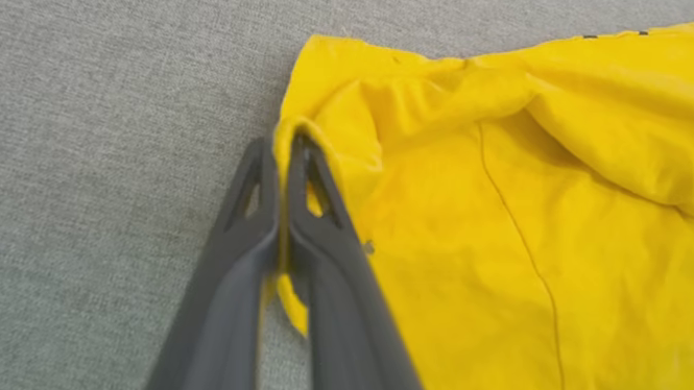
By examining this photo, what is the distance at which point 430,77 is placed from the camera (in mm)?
182

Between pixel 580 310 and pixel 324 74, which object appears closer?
pixel 324 74

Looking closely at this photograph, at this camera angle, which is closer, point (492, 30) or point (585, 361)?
point (585, 361)

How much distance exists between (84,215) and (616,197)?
8.04 inches

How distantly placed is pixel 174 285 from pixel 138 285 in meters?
0.010

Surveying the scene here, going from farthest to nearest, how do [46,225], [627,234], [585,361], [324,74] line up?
[627,234]
[585,361]
[324,74]
[46,225]

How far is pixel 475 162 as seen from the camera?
203 mm

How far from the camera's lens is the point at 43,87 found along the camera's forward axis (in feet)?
0.465

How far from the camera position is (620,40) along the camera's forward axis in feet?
0.786

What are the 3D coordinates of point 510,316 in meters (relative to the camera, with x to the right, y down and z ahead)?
(0.053, 0.039, 0.186)

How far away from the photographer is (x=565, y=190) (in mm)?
215

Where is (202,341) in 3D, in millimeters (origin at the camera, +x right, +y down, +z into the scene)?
(-18, 18, 63)

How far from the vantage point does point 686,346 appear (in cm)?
22.0

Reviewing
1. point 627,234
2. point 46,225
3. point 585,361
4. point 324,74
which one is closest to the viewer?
point 46,225

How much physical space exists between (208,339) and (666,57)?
9.95 inches

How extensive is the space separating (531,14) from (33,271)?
0.774 ft

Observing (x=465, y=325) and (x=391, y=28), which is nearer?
(x=465, y=325)

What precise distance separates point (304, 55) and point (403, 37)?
0.055 meters

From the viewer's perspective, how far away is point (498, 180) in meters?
0.204

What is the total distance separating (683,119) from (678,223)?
0.145 ft

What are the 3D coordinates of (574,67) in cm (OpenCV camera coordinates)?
(9.0, -5.2, 21.2)

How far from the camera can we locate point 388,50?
191mm

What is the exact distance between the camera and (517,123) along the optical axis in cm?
21.5
